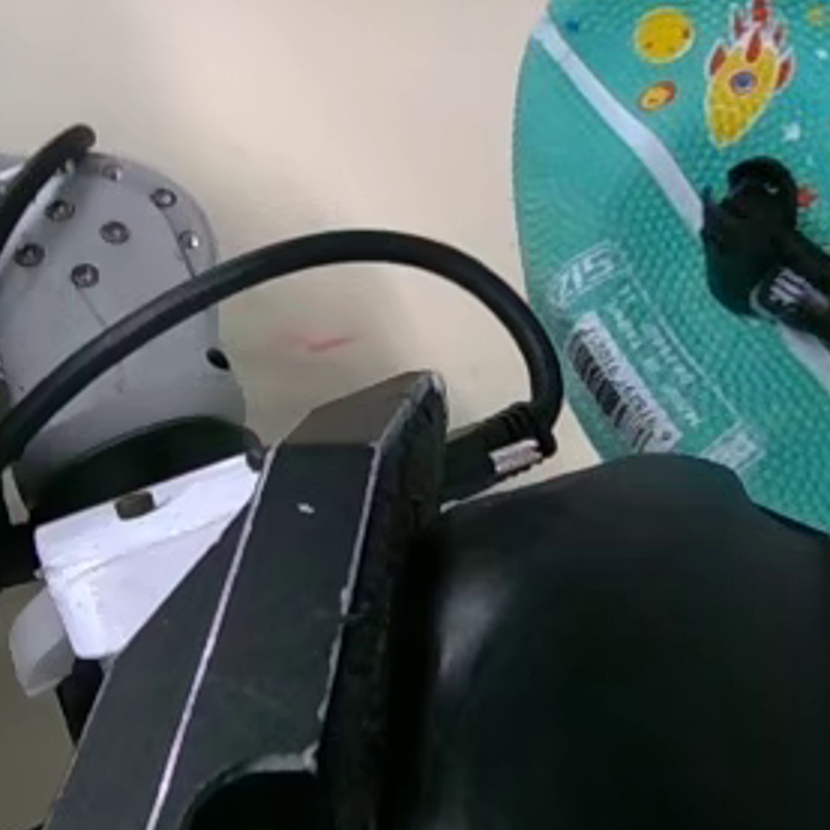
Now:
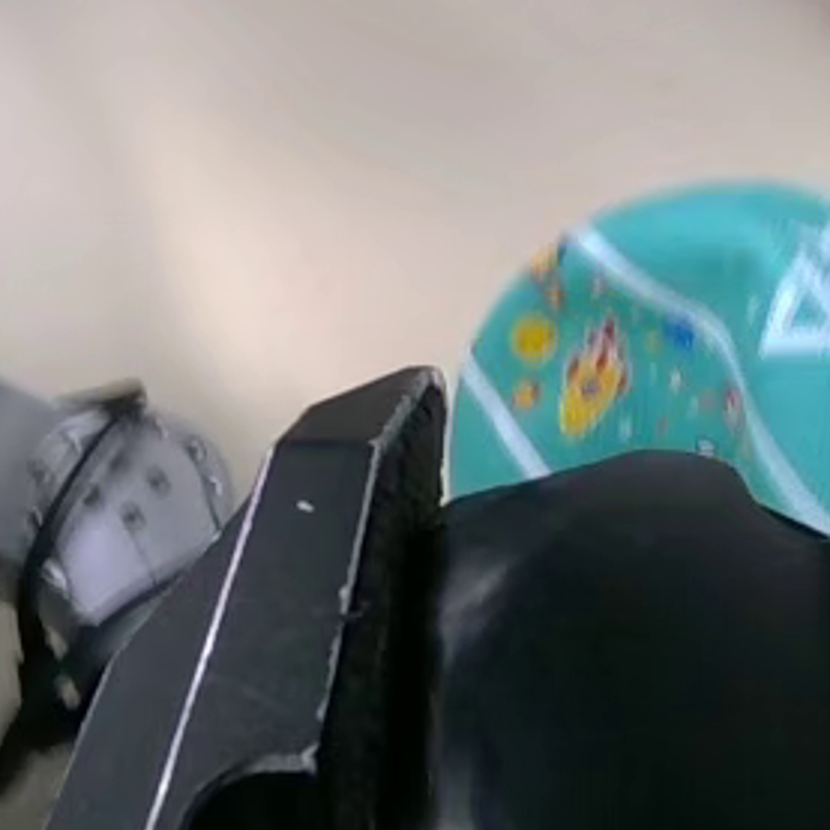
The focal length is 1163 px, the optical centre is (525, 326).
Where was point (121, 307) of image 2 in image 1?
[76, 95]
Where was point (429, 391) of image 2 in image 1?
on the gripper
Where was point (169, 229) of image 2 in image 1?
[129, 10]
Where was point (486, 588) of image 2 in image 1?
on the gripper
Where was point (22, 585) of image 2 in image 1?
out of view
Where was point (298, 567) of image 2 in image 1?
on the gripper
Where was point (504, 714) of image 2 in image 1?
on the gripper
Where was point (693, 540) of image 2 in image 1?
on the gripper
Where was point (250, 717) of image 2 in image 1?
on the gripper
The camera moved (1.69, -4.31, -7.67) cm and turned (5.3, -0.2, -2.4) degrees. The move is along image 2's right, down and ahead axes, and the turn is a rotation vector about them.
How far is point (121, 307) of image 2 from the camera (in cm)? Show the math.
In image 1: (76, 95)
Lens distortion: small
With the camera's turn undone = (76, 95) rotated by (-5.3, 0.2, 2.4) degrees = (95, 187)
Parallax in y = 187 - 307 = -120 px
Pixels from centre = 187 - 326 = -139 px
Depth = (focal length · move down - pixels from centre · move ahead) / parallax = (1163 · (-4.31) - (-139) · (-7.67)) / (-120) = (-5012.53 - 1066.13) / (-120) = -6078.66 / (-120) = 50.7 cm
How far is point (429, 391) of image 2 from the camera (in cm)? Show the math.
In image 1: it moves with the camera, so can't triangulate
Depth ≈ 9.4 cm
